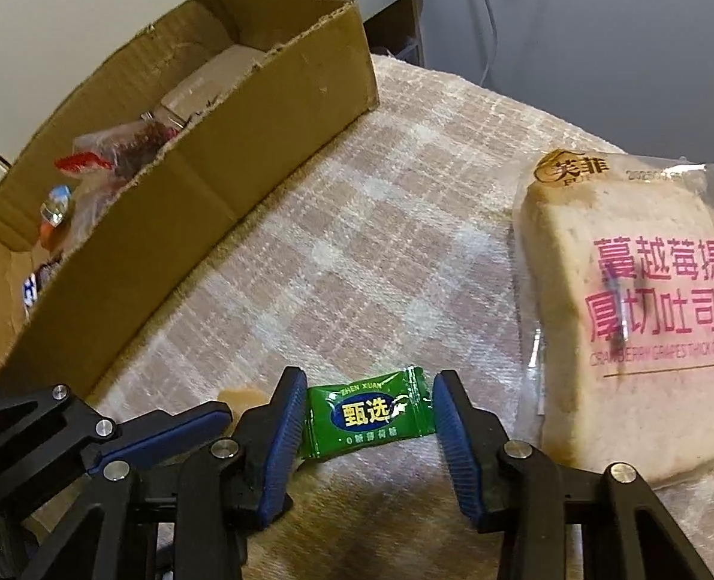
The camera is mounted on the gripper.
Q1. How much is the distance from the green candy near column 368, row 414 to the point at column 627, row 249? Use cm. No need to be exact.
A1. Straight line: 10 cm.

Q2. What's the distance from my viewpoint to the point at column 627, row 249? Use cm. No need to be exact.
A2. Close to 8 cm.

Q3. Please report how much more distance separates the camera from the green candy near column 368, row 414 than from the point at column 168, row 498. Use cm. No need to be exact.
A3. 6 cm behind.

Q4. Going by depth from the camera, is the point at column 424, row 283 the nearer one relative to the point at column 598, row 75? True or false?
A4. True

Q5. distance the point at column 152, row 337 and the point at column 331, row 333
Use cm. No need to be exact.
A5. Somewhere around 9 cm.

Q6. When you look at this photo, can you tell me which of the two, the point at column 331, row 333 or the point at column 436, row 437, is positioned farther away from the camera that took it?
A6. The point at column 331, row 333 is more distant.

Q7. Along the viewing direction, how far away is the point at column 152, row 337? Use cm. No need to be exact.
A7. Looks like 16 cm.

